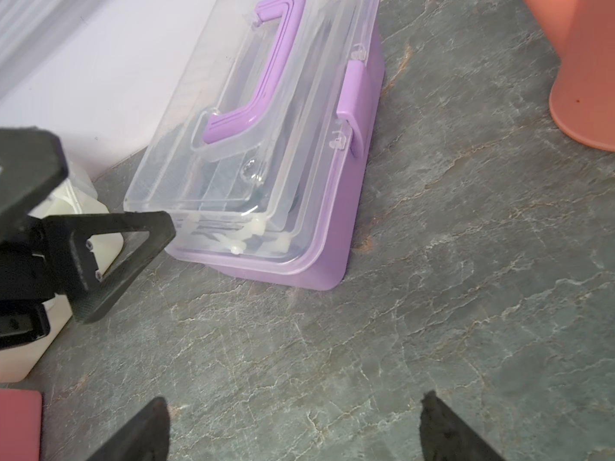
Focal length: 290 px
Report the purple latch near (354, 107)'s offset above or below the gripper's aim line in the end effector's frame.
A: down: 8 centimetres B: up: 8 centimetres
B
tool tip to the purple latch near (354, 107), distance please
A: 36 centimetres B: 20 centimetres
B
